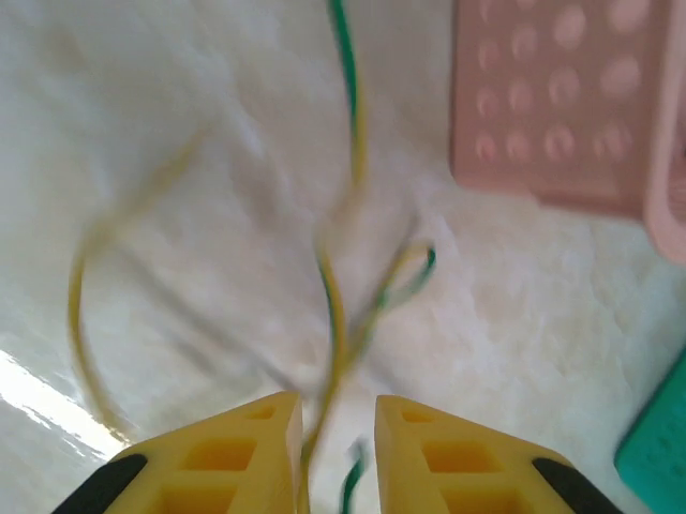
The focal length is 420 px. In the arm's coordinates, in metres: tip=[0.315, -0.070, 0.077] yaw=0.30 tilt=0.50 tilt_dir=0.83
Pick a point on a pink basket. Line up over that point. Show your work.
Pink basket: at (570, 90)
Going straight down, the gripper lands at: (262, 321)
Gap right in the image ~ 0.069 m
Gap up in the image ~ 0.074 m
Image right, in the arm's axes = (cos(yaw), sin(yaw)) = (cos(0.30), sin(0.30)) = (0.955, 0.296)
Image up, in the arm's axes = (-sin(yaw), cos(yaw)) = (-0.296, 0.955)
Move = gap right * image right + gap up * image up = 0.069 * (0.955, 0.296) + 0.074 * (-0.296, 0.955) = (0.044, 0.091) m
New position = tip + move = (0.315, -0.070) + (0.044, 0.091) = (0.359, 0.021) m
Length of the move = sqrt(0.044**2 + 0.091**2) = 0.101 m
Lined up to begin with (within 0.02 m)? 0.101 >= 0.02, so no
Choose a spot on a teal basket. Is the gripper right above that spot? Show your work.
Teal basket: at (651, 454)
Going straight down, the gripper lands at: (262, 321)
Gap right in the image ~ 0.223 m
Gap up in the image ~ -0.110 m
Image right, in the arm's axes = (cos(yaw), sin(yaw)) = (cos(0.30), sin(0.30)) = (0.955, 0.296)
Image up, in the arm's axes = (-sin(yaw), cos(yaw)) = (-0.296, 0.955)
Move = gap right * image right + gap up * image up = 0.223 * (0.955, 0.296) + (-0.110) * (-0.296, 0.955) = (0.246, -0.039) m
New position = tip + move = (0.315, -0.070) + (0.246, -0.039) = (0.561, -0.109) m
Length of the move = sqrt(0.246**2 + (-0.039)**2) = 0.249 m
Lined up (within 0.02 m)? 0.249 >= 0.02, so no
